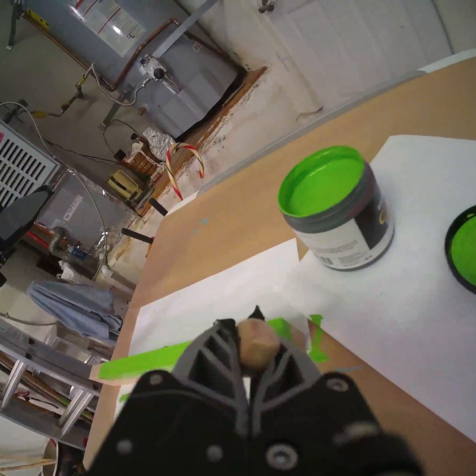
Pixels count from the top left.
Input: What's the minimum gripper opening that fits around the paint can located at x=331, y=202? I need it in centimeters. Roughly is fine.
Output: around 6 centimetres
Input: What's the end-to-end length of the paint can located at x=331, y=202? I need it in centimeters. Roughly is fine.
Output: around 10 centimetres
